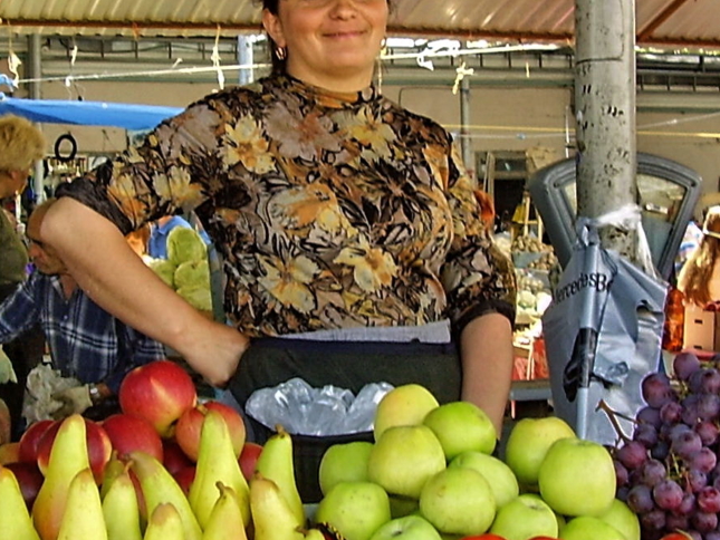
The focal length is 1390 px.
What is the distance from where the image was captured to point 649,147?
24438 mm

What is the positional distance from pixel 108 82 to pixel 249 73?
3383 mm

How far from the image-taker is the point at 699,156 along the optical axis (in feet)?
78.8

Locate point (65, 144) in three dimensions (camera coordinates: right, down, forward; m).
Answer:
(-2.09, -0.89, 9.74)

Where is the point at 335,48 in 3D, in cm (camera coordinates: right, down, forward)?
(-5, -42, 262)

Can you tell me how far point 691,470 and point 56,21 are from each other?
8954mm

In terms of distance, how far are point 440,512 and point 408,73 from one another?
20.6 meters

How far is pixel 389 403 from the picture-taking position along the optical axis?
82.0 inches

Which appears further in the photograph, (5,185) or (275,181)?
(5,185)

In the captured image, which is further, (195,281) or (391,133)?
(195,281)

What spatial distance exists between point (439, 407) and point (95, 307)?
1986 mm

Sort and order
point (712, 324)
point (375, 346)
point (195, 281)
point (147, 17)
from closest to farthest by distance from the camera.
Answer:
point (375, 346) < point (195, 281) < point (712, 324) < point (147, 17)

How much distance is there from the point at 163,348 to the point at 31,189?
33.9 ft

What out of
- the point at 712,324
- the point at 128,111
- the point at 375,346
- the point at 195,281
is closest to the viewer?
the point at 375,346

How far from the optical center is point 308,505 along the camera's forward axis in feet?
7.46

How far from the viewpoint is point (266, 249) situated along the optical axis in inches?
103

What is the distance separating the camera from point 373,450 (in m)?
1.92

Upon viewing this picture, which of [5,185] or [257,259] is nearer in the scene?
[257,259]

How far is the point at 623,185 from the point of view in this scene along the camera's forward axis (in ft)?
11.1

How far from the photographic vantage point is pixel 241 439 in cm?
206

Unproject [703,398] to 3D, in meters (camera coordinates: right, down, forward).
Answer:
(0.49, 0.18, 2.01)

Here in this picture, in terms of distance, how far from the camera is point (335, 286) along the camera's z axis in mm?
2628

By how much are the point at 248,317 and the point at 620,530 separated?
3.29 ft
